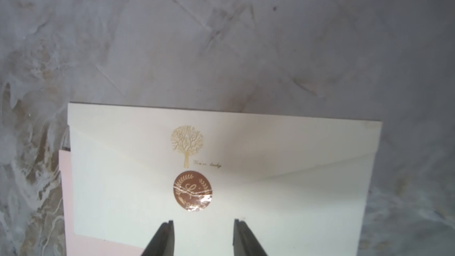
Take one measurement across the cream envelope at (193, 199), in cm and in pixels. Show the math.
Physical span ≈ 23.8 cm
Endpoints: (63, 191), (364, 210)
Apparent span = sqrt((364 - 63)^2 + (210 - 191)^2) = 302 px
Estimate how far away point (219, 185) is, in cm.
12.9
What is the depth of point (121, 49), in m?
0.127
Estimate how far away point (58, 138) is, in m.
0.154
